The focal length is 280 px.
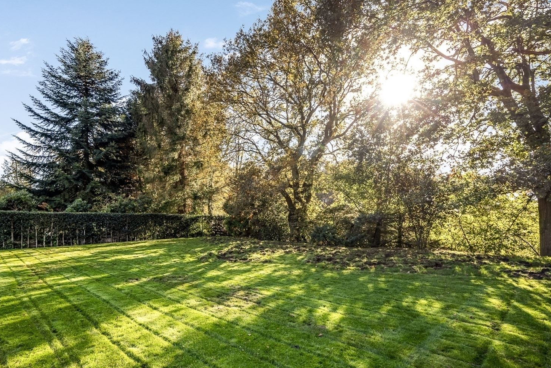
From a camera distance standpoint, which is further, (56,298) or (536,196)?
(536,196)

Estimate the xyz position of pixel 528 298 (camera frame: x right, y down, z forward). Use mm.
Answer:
(4185, 1959, 5354)

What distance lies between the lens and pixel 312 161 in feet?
45.4

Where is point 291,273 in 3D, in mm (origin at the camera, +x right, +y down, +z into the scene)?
(335, 2251, 7078)

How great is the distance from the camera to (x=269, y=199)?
47.7ft

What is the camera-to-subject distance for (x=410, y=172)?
10841mm

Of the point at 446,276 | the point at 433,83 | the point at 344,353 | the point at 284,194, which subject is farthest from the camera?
the point at 284,194

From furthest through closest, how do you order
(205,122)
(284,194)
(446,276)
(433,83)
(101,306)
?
(205,122) > (284,194) > (433,83) > (446,276) > (101,306)

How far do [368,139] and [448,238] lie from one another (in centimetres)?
509

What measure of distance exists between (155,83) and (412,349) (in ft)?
65.5

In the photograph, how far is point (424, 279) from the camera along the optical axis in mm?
6665

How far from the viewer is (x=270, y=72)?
1483cm

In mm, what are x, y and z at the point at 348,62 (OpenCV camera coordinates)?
(2198, -3861, 9834)

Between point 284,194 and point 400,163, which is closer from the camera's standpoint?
point 400,163

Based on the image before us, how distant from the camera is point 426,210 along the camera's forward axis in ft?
35.8

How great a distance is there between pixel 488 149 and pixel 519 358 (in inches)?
324

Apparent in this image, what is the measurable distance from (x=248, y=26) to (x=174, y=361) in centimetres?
1507

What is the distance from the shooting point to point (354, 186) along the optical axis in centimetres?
1218

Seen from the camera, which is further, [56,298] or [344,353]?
[56,298]

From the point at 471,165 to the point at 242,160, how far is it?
10696 mm

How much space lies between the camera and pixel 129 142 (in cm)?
2074

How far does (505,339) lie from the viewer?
147 inches

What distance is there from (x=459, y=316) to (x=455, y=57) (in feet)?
29.9
